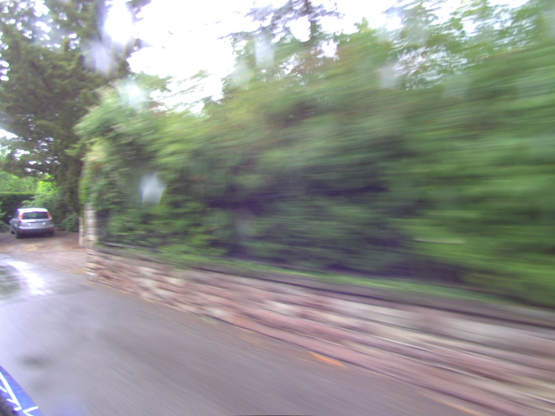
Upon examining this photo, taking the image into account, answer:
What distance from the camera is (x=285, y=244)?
3.91m

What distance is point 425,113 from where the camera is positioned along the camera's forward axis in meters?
2.69

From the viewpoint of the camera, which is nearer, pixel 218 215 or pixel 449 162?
pixel 449 162

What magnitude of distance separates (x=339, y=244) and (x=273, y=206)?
1.22 meters

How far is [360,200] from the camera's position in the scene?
3.24m

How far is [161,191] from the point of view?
5429mm

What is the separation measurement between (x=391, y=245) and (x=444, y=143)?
94cm

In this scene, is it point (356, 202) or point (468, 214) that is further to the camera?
point (356, 202)

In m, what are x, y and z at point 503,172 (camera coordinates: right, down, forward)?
(1.57, -0.24, 2.40)

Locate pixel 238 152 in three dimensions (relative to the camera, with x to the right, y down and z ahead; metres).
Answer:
(-0.46, -0.62, 4.01)

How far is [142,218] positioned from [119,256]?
0.84 meters

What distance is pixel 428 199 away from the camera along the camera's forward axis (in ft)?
9.01

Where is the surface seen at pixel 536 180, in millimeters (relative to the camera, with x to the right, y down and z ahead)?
(1601, -164, 2136)

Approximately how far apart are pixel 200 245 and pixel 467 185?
12.0 feet

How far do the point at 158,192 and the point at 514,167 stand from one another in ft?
15.1

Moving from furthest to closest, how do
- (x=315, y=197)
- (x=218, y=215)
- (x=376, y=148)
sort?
(x=218, y=215), (x=315, y=197), (x=376, y=148)

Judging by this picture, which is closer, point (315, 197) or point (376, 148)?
point (376, 148)

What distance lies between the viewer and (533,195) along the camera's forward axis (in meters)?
2.26

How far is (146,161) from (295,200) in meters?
3.04

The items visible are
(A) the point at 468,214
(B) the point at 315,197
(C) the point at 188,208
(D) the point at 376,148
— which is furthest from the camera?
(C) the point at 188,208

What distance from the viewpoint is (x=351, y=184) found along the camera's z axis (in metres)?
3.21

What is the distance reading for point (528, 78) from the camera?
8.30 ft

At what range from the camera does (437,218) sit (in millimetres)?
2704
